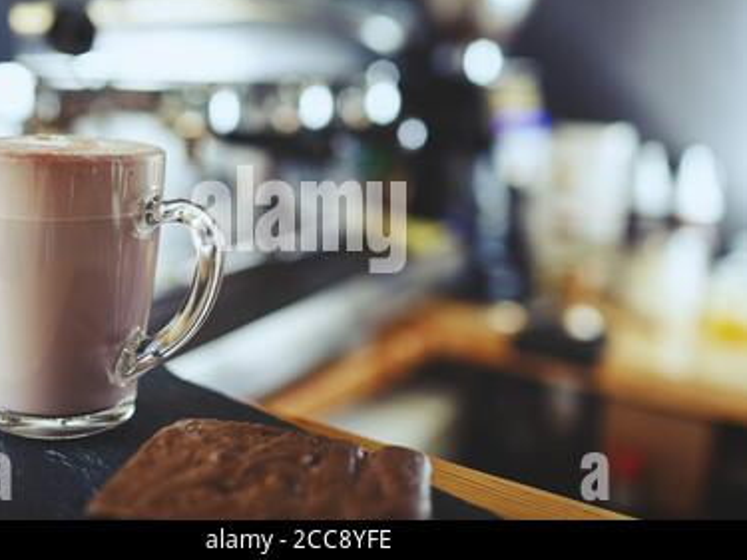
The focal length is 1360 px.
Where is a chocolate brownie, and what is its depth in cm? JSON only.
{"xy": [263, 475], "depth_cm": 45.2}
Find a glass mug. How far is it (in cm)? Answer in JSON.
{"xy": [70, 276], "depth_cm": 49.5}
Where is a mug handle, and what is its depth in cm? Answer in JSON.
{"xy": [196, 297], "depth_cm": 52.0}
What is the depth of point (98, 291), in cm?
50.1
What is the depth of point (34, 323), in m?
0.498
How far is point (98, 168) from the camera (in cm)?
48.8
